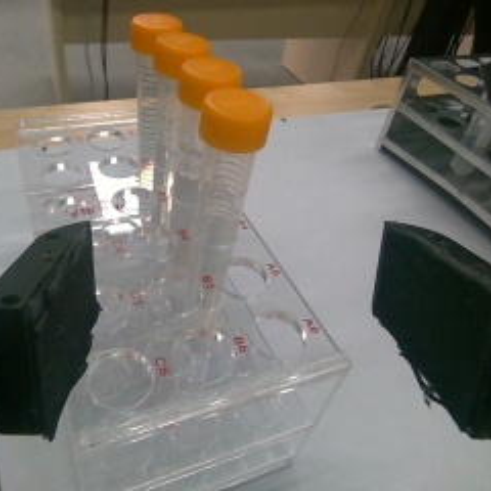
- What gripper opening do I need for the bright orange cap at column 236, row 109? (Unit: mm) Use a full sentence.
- The true width of the bright orange cap at column 236, row 109 is 20 mm.
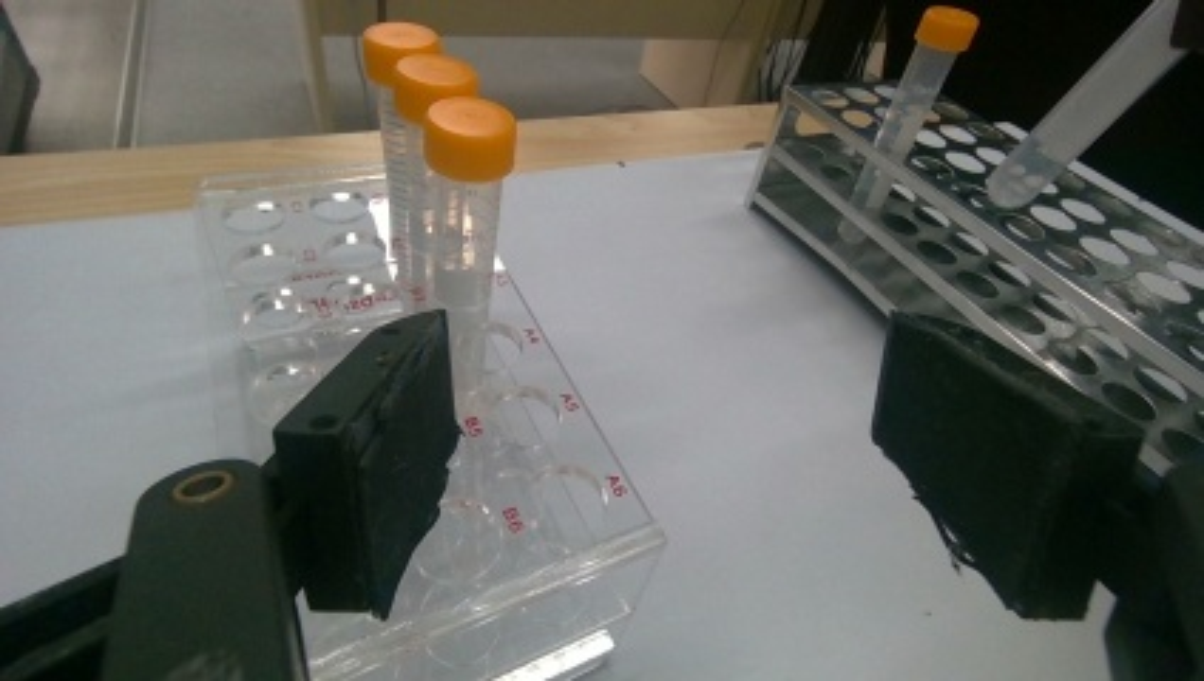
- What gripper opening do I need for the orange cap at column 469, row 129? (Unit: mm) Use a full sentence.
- The true width of the orange cap at column 469, row 129 is 19 mm.
